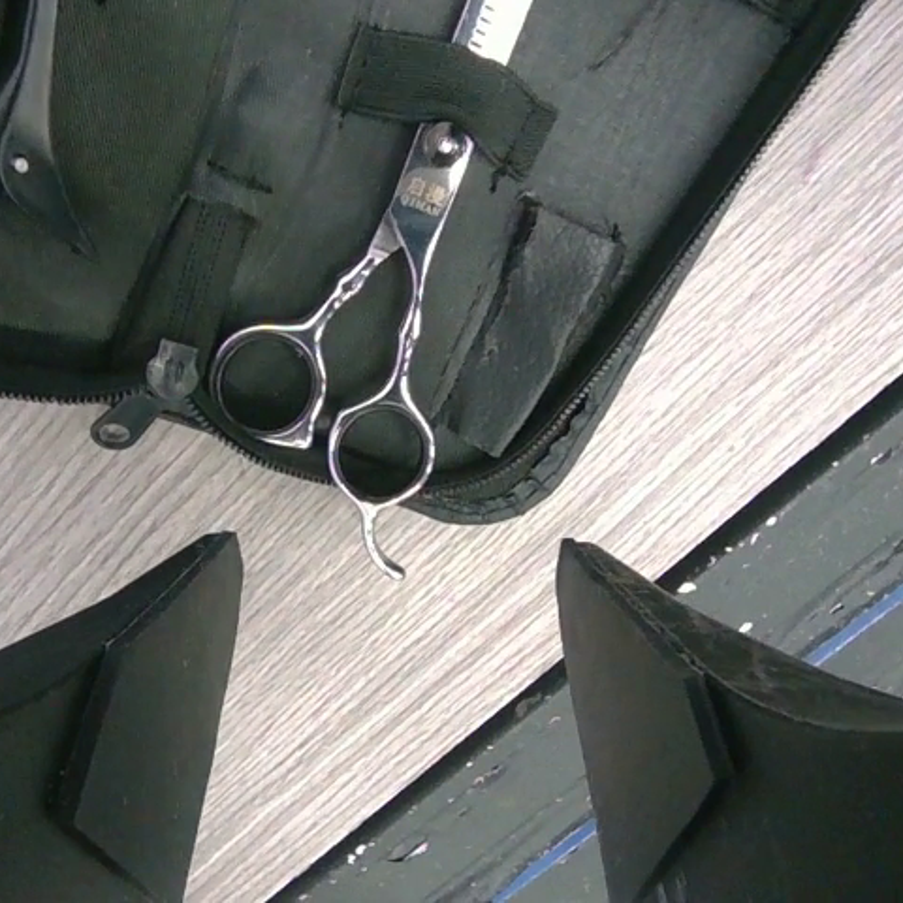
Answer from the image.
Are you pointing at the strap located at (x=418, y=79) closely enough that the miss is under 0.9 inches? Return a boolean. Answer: false
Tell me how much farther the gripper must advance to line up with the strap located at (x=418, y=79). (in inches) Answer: 2.9 inches
